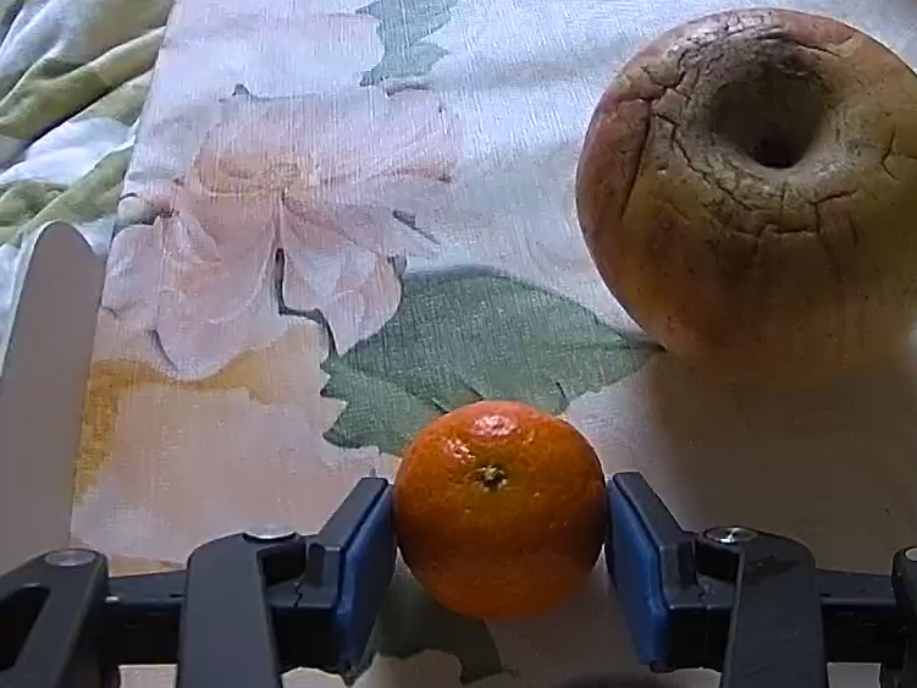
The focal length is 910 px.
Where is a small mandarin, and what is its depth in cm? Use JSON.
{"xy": [500, 507], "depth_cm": 13.0}
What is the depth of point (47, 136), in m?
0.561
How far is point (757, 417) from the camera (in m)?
0.171
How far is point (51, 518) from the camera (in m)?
0.159
